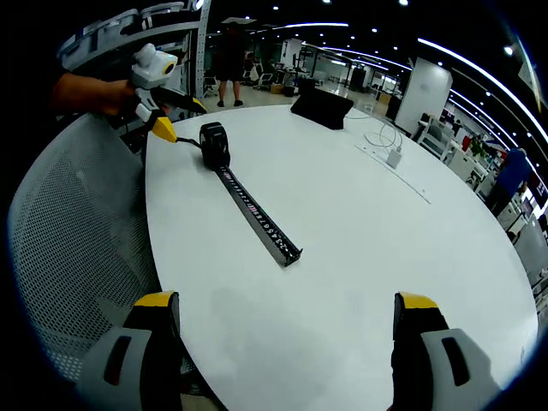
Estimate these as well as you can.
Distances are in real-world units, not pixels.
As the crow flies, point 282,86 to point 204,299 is 5154 millimetres.
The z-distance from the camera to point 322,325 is 174 millimetres.
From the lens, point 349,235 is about 270 millimetres away.
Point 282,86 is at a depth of 4035 millimetres.
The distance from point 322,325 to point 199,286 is 151 millimetres.
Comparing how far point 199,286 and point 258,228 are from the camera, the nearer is point 199,286.
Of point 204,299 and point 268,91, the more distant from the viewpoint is point 268,91.
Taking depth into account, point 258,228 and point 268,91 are 5263 millimetres apart.
